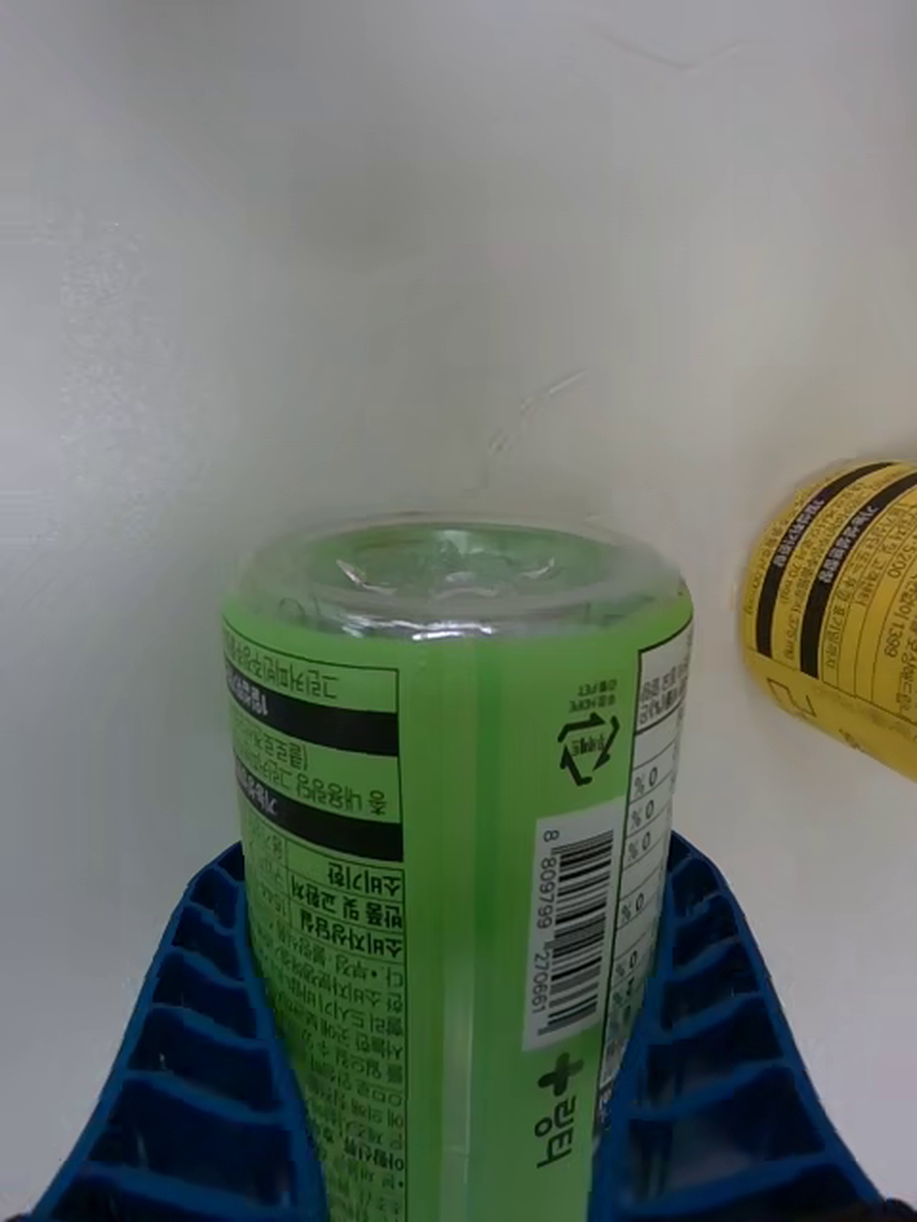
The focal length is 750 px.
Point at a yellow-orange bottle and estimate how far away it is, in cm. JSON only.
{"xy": [830, 608], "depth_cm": 14.5}
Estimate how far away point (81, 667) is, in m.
0.13
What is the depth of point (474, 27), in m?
0.12
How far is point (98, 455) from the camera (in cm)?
12.3
